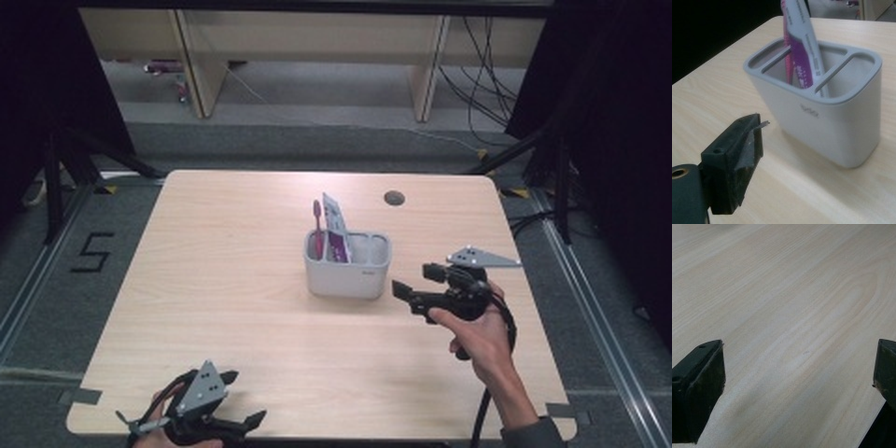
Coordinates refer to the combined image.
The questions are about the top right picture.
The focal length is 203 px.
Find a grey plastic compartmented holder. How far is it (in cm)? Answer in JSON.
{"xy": [821, 100], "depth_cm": 15.7}
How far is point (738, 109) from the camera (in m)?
0.364
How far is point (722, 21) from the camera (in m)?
0.611
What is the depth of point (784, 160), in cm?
26.5
